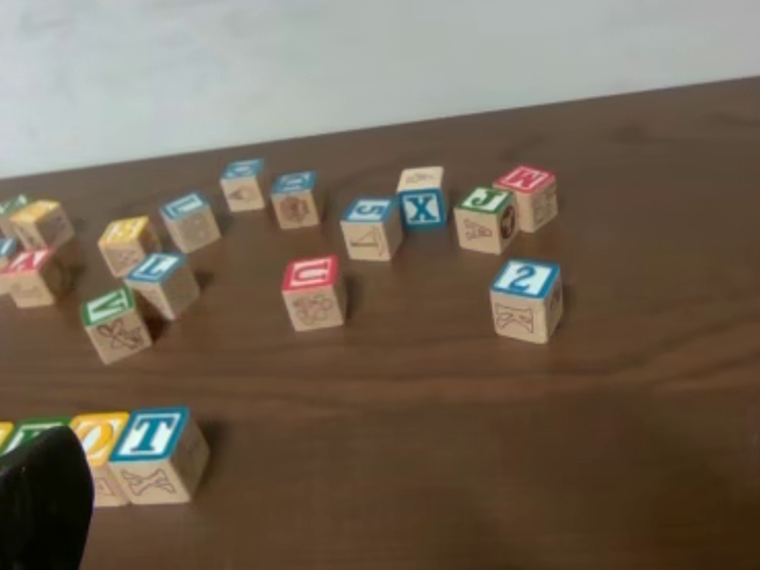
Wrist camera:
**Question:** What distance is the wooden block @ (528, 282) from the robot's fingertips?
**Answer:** 0.256 meters

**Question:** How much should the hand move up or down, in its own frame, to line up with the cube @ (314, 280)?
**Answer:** 0.115 meters down

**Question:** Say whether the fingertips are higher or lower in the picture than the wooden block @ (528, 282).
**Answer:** lower

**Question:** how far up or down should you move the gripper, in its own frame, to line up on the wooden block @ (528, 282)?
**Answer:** 0.098 meters down

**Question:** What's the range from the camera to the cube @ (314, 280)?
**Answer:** 0.380 meters

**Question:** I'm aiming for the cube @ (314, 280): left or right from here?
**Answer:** left

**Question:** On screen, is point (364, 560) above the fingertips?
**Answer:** no

